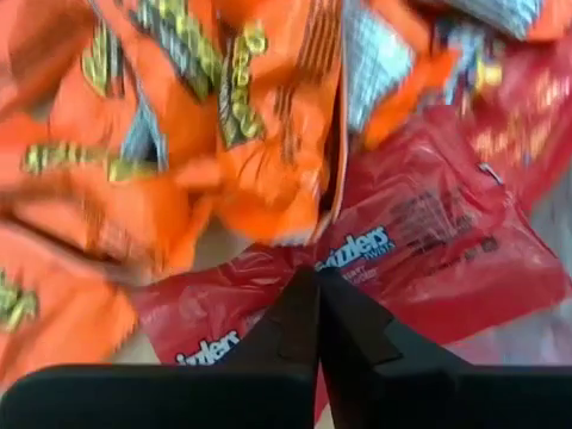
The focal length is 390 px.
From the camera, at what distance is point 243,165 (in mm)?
93

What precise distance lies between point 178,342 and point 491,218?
90mm

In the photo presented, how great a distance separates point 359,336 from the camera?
6.6cm

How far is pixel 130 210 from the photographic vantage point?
88 mm

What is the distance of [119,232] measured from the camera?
8.8 cm

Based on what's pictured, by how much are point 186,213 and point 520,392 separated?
0.080 m

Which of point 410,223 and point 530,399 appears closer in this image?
point 530,399

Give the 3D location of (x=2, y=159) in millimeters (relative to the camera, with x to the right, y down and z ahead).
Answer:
(-68, -13, 92)

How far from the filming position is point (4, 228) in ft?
0.314

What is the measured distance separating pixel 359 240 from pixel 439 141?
3.5 centimetres

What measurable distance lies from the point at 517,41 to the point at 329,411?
0.384 feet

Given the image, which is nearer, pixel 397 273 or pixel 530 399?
pixel 530 399

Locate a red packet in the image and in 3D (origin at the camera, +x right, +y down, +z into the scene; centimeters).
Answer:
(426, 257), at (3.8, 1.2, 10.4)

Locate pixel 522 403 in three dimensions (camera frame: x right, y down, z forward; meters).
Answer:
(0.022, 0.017, 0.035)

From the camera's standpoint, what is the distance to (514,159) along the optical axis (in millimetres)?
108

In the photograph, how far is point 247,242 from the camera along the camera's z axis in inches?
4.31

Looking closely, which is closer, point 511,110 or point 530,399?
point 530,399

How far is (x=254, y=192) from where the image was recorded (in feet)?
0.307
